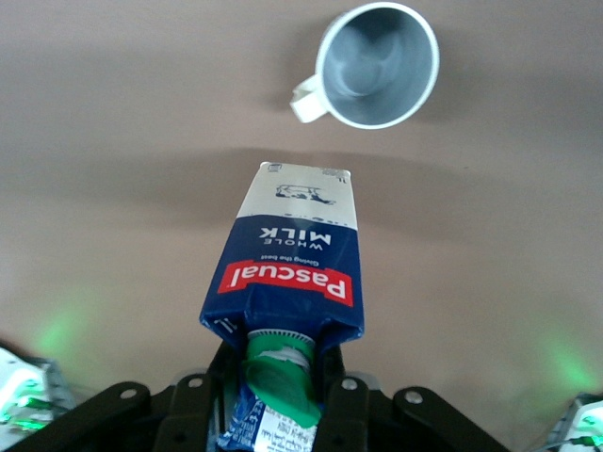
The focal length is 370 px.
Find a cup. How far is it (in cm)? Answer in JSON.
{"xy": [378, 60], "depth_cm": 33.1}
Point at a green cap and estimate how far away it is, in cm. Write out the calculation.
Pixel: (279, 381)
Edges: (274, 332), (284, 414)
Span in pixels = √((284 − 274)² + (414 − 332)²) = 83 px
True span ≈ 2.9 cm
Depth = focal length × true span / span in pixels = 370 × 2.9 / 83 = 12.9 cm
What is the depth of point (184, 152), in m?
0.383
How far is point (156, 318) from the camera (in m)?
0.512
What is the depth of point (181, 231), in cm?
43.5
